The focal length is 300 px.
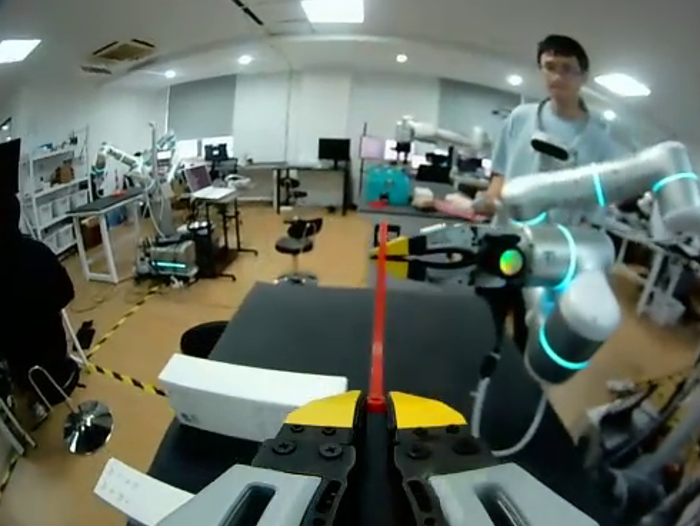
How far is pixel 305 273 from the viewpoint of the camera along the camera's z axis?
272.0 centimetres

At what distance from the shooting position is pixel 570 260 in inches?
13.93

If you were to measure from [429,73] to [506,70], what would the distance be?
4.354 feet

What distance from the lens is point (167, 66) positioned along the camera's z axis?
3.24 m

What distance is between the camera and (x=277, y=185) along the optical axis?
4.70 meters

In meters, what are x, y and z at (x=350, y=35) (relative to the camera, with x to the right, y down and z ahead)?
(-0.068, -2.732, 2.888)

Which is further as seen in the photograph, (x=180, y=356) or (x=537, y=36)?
(x=537, y=36)

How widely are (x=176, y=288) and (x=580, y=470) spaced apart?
2.83m

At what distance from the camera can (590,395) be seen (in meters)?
1.28

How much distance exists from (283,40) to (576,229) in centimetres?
388.3

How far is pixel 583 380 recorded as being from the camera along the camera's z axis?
4.628 ft

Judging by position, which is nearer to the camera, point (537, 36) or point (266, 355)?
point (266, 355)

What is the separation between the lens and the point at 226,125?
489.6cm

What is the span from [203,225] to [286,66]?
127.28 inches

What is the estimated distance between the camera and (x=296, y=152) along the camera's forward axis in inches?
197.15

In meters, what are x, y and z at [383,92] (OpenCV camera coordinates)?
(0.495, -2.822, 4.417)

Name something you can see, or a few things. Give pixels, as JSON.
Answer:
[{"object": "thin red tape", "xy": [377, 309]}]

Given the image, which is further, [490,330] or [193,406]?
[490,330]
